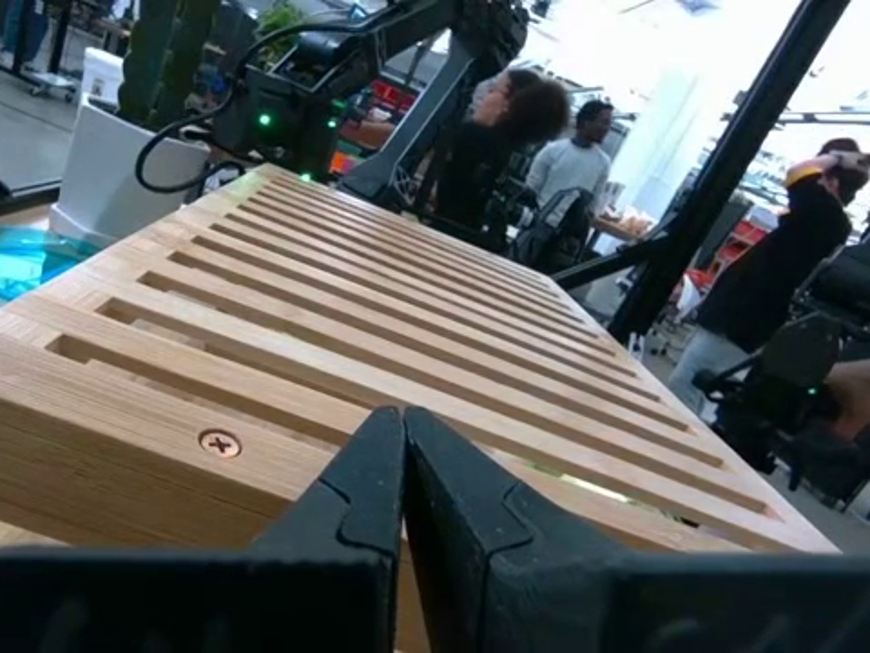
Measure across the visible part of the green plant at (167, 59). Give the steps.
Physical span: about 6.7 cm
Endpoints: (130, 47), (197, 69)
Apparent span = sqrt((197 - 130)^2 + (69 - 47)^2) = 71 px
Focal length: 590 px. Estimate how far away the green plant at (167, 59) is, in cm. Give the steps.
Distance = focal length * physical span / apparent span = 590 * 6.7 / 71 = 55.7 cm
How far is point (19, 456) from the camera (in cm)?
10.8
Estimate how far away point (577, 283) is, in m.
0.754
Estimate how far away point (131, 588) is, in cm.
3.4
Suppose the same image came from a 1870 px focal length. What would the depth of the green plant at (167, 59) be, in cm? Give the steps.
Distance = focal length * physical span / apparent span = 1870 * 6.7 / 71 = 176.5 cm
